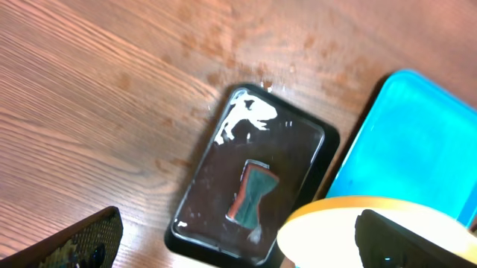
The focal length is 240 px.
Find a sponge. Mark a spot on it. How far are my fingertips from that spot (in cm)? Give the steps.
Where the fingertips would meet: at (237, 220), depth: about 9.5 cm
Sponge: at (253, 195), depth: about 39.6 cm
Forward = object depth - fingertip depth = 39.6 - 9.5 = 30.1 cm
Right of the fingertips: about 2.4 cm
Down from the fingertips: about 6.6 cm
Distance = sqrt(forward^2 + right^2 + down^2) = sqrt(30.1^2 + 2.4^2 + 6.6^2) = 30.9 cm
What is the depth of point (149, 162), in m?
0.368
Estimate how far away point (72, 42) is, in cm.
33.5
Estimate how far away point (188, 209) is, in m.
0.381
